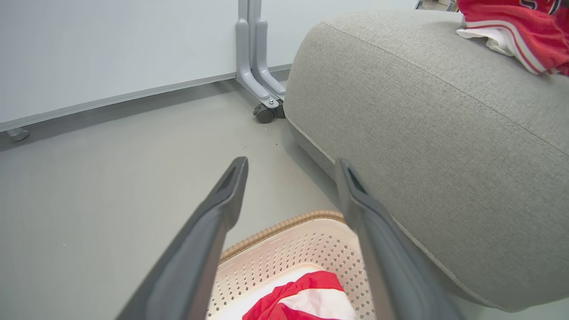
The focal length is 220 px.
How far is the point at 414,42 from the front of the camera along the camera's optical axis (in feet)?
1.031

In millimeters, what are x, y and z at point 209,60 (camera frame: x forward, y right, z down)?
(631, -219, -272)

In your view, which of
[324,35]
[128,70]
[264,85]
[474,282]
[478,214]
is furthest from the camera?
[264,85]

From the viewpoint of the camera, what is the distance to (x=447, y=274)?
0.312 metres

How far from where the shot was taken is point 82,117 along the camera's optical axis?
0.568 meters

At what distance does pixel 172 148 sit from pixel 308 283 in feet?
1.440

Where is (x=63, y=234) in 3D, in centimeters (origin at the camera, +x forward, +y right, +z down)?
(37.0, -40.0, 14.8)

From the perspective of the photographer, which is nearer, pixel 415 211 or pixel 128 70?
pixel 415 211

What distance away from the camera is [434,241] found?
30.9cm

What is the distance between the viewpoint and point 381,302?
5.7cm

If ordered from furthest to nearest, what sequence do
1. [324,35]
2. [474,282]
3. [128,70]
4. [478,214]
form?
[128,70] > [324,35] > [474,282] > [478,214]

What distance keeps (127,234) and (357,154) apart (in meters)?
0.441

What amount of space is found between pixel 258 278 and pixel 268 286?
34 mm

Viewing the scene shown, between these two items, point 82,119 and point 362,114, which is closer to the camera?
point 362,114

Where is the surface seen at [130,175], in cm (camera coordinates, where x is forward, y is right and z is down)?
(47.3, -34.3, 5.0)

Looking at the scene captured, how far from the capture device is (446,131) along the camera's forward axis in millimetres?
262

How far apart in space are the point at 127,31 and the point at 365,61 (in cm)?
51.1

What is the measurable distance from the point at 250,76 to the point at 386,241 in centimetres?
69.8

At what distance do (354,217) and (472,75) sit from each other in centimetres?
30.4

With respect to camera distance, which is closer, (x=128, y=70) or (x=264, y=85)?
(x=128, y=70)

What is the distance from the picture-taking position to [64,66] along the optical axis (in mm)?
434

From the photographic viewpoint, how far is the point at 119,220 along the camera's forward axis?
1.329ft

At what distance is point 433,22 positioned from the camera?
373 millimetres
